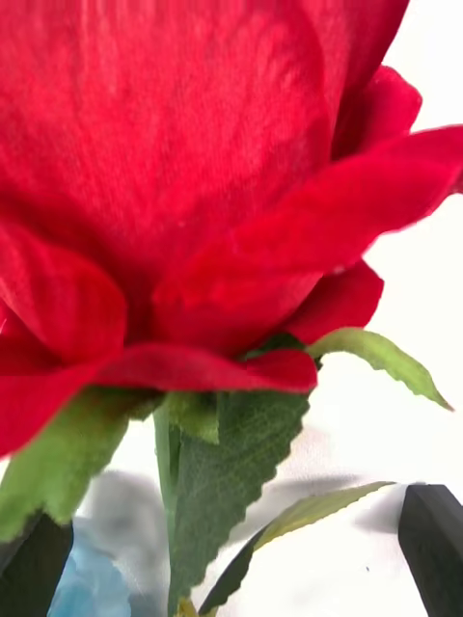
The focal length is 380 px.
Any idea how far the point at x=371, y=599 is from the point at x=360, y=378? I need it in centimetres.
6.5cm
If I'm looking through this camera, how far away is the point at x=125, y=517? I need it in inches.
4.4in
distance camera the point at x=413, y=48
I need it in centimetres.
8.4cm
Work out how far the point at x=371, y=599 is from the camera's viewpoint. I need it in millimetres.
105mm
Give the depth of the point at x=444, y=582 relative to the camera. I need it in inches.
3.0in
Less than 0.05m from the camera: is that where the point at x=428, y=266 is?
No
